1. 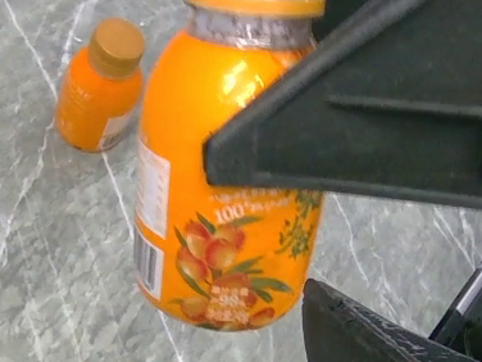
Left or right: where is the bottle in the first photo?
Left

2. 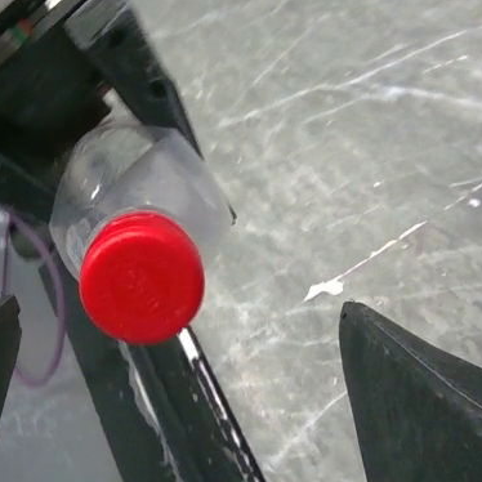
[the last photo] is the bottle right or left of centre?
Left

